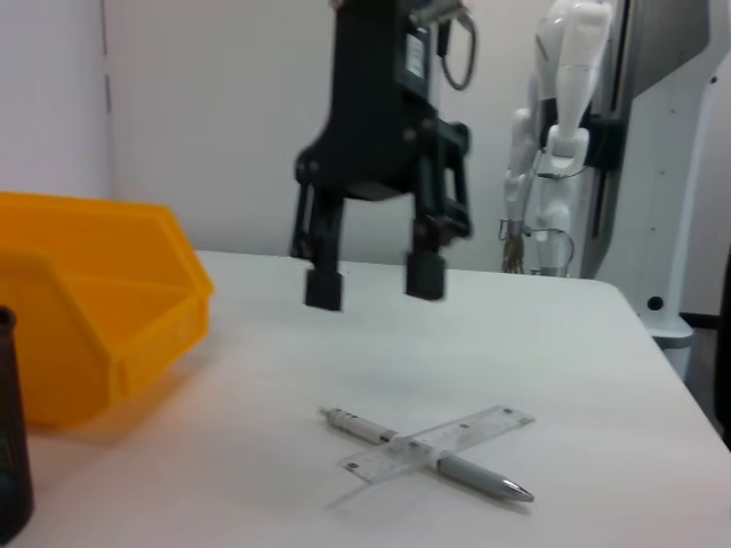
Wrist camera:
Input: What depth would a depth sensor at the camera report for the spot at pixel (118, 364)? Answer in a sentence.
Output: From the lens, the spot at pixel (118, 364) is about 41cm away.
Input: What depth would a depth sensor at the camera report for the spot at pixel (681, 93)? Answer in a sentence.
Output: From the lens, the spot at pixel (681, 93) is about 181cm away.
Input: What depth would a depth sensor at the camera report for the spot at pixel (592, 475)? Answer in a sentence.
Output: From the lens, the spot at pixel (592, 475) is about 41cm away.
